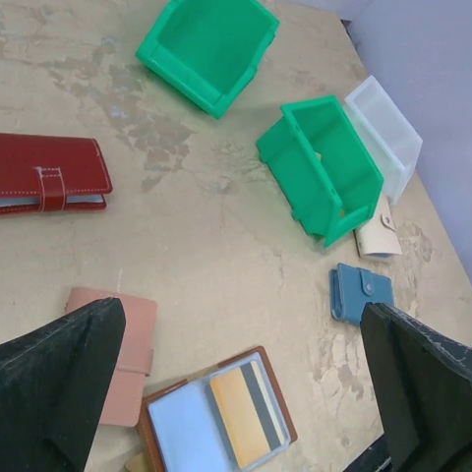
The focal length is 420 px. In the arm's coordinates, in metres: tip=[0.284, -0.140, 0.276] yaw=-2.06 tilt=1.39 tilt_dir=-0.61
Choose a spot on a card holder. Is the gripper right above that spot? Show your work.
Card holder: at (38, 172)
Where the gripper would land: (73, 402)
Offset right in the image ≈ -0.073 m
Offset up in the image ≈ 0.173 m
Image right, in the arm's axes = (cos(yaw), sin(yaw)) = (cos(-2.06), sin(-2.06)) = (-0.470, -0.883)
Image up, in the arm's axes = (-sin(yaw), cos(yaw)) = (0.883, -0.470)
Move = offset right × image right + offset up × image up = -0.073 × (-0.470, -0.883) + 0.173 × (0.883, -0.470) = (0.187, -0.017) m
Goal = tip + move = (0.284, -0.140) + (0.187, -0.017) = (0.471, -0.157) m
Length of the move = √(0.187² + (-0.017)²) = 0.188 m
Lined up (within 0.02 m)? 0.188 ≥ 0.02, so no
